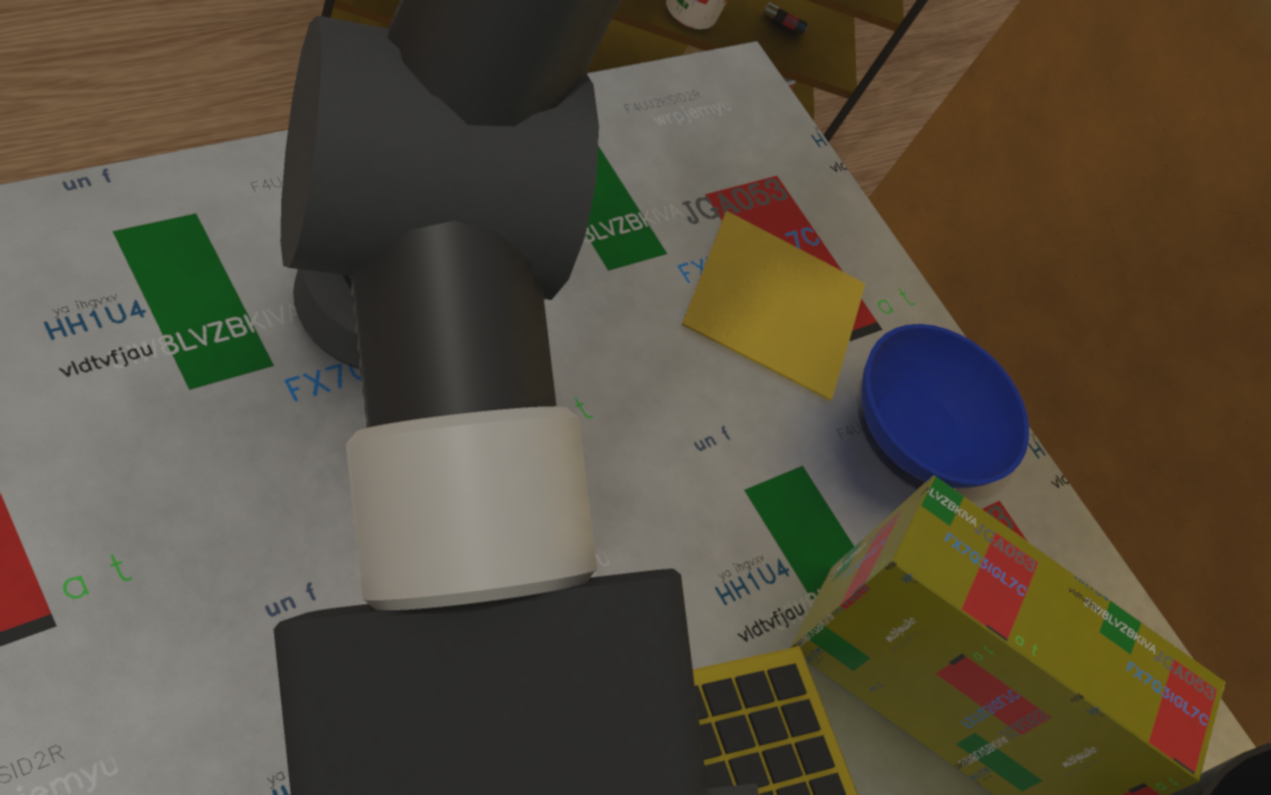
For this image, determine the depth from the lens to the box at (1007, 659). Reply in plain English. Maybe 65.1 cm.
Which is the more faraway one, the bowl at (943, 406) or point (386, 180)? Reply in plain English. My answer is the bowl at (943, 406).
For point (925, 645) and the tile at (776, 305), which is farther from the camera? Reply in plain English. Looks like the tile at (776, 305).
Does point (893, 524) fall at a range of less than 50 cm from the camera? No.
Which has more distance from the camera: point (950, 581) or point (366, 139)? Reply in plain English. Point (950, 581) lies farther out.
